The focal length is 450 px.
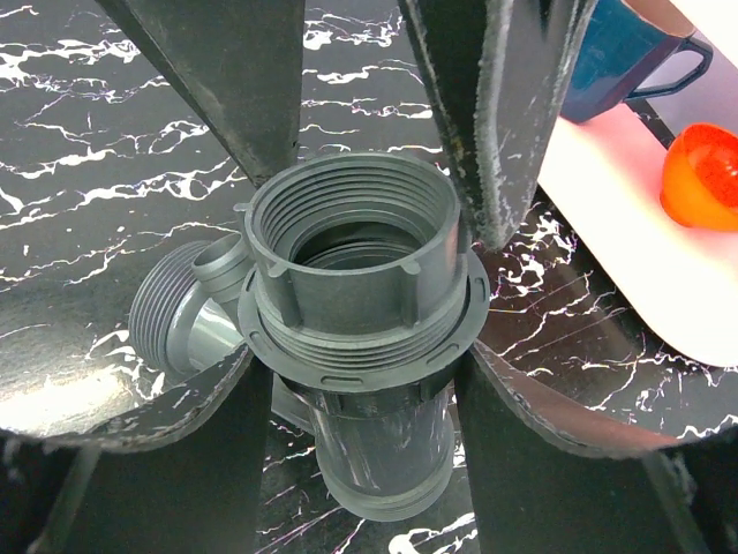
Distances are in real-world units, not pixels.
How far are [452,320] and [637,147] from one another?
46.4cm

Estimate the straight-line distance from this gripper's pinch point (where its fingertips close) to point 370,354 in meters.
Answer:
0.047

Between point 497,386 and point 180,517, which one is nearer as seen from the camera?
point 180,517

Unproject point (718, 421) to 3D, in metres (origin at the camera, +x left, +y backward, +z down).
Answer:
(-0.294, -0.380, 0.119)

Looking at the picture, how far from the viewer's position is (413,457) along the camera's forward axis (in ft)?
0.478

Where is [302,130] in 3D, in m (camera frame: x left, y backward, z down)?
(0.060, -0.385, -0.129)

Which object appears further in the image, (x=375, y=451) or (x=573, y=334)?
(x=573, y=334)

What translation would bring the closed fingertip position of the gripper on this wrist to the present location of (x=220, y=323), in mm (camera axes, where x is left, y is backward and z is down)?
(54, -16, -4)

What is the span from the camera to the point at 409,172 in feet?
0.398

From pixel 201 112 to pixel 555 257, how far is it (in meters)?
0.351

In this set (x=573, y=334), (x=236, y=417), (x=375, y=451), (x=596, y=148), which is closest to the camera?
(x=236, y=417)

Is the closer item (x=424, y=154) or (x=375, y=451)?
(x=375, y=451)

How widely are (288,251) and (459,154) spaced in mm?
63

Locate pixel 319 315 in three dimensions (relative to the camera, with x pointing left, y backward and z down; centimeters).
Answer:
(1.2, -10.0, 0.7)

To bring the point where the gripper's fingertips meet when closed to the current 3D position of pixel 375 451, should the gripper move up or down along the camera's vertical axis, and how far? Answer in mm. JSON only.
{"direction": "down", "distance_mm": 32}

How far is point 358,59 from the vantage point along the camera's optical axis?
445 millimetres

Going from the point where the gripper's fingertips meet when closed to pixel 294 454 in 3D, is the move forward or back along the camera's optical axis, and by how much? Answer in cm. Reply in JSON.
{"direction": "forward", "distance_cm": 12.4}

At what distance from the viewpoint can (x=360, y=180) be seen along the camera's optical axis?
128mm

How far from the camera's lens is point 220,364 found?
111 millimetres

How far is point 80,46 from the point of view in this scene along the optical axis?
35.6cm

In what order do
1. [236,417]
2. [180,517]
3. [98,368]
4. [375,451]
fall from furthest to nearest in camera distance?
1. [98,368]
2. [375,451]
3. [236,417]
4. [180,517]

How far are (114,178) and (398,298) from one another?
0.979 feet

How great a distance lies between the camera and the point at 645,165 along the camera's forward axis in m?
0.457

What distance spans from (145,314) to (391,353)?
10.8 cm

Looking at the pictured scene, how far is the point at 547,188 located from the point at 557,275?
0.083m

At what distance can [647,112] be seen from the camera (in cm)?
55.7

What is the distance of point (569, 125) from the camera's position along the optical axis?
0.449m
